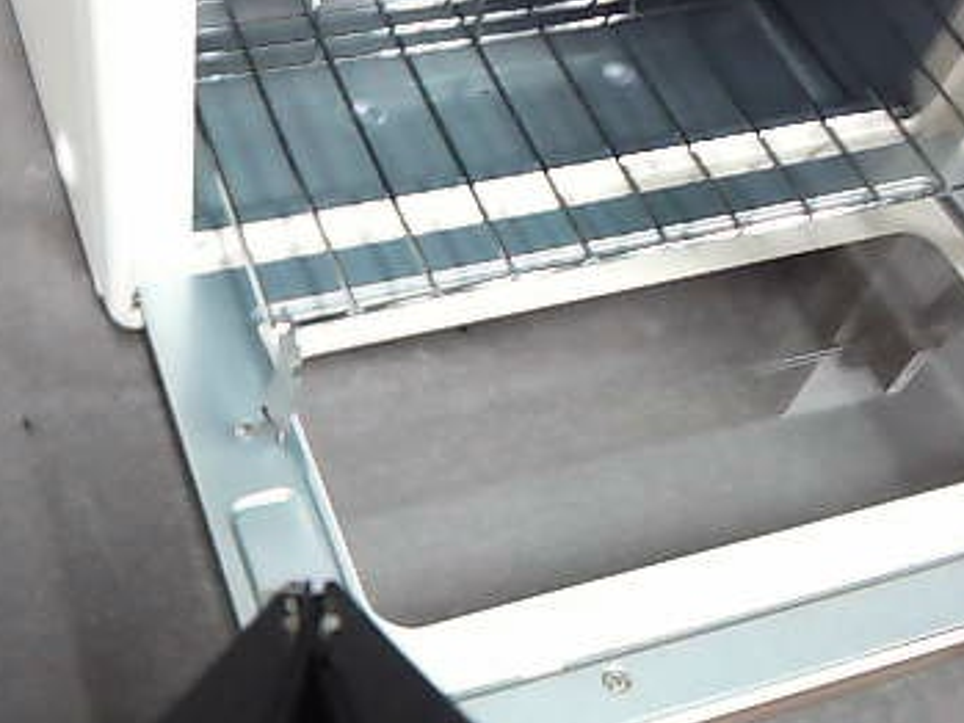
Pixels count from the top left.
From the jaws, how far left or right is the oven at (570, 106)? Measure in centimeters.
My estimate is 9.4 cm right.
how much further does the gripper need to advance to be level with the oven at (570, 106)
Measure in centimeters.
Around 35.9 cm to go.
